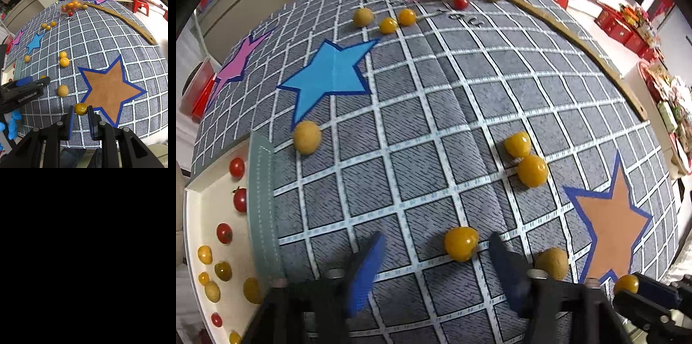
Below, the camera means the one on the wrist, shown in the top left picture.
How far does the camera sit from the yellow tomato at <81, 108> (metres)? From the lens, the yellow tomato at <81, 108> is about 0.112 m away.
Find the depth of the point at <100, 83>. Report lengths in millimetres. Looking through the camera, the point at <100, 83> is about 163 mm away.
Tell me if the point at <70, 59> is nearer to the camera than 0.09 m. no
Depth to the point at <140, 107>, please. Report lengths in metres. The z-distance from the camera to the point at <140, 107> is 0.131 m.
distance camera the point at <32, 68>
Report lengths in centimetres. The estimated depth of the point at <32, 68> from the camera is 22.6 cm.
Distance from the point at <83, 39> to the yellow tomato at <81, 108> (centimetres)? distance from the yellow tomato at <81, 108> to the point at <83, 39> is roughly 18.1 cm
